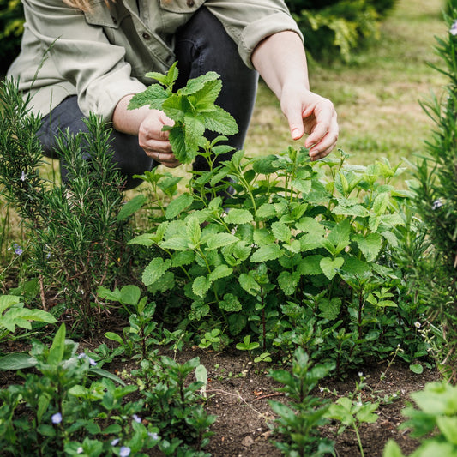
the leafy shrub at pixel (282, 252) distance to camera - 1.25 m
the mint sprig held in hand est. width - 0.16 m
